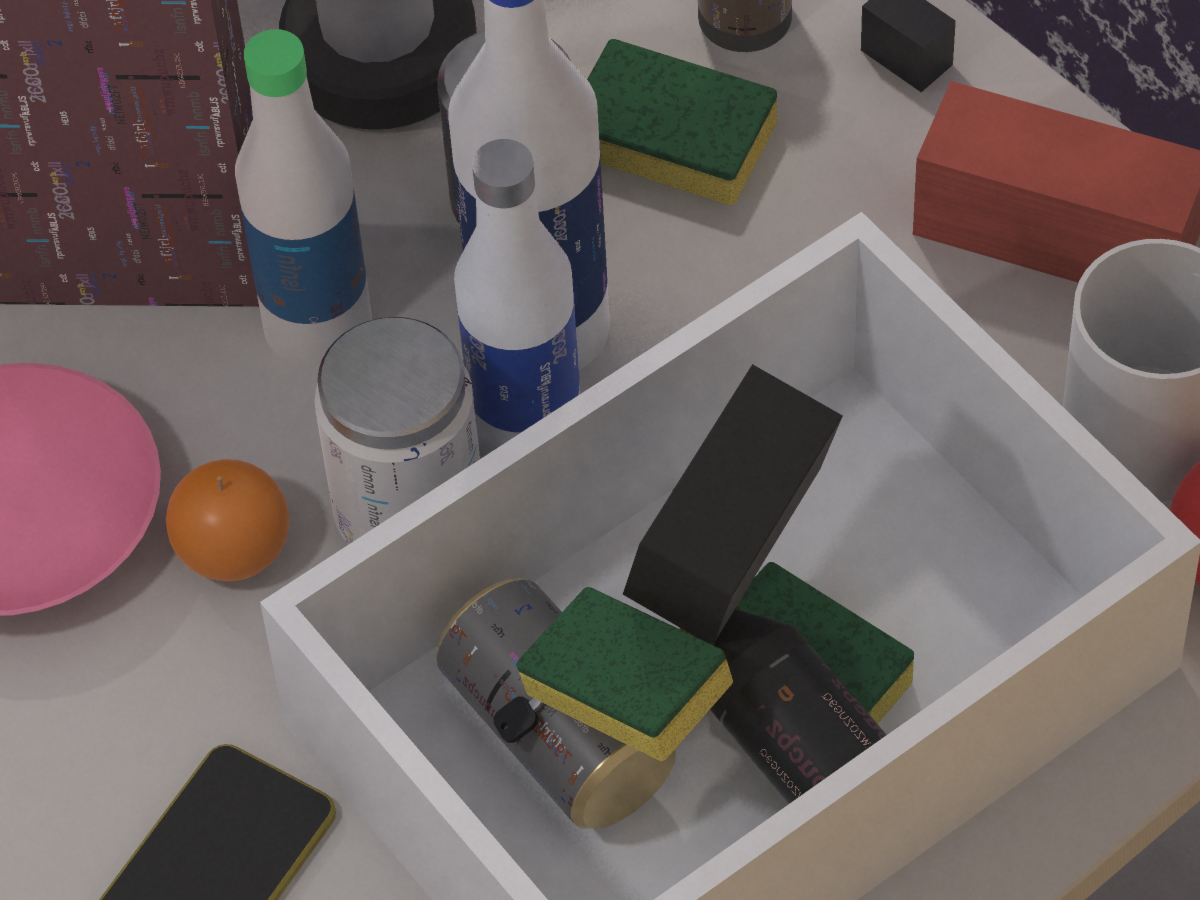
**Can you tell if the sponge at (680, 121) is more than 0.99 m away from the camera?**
yes

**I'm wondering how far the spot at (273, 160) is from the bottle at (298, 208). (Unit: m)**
0.03 m

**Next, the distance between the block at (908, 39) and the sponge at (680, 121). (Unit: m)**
0.14 m

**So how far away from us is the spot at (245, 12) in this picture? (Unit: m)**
2.27 m

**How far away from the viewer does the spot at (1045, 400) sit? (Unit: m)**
1.96 m

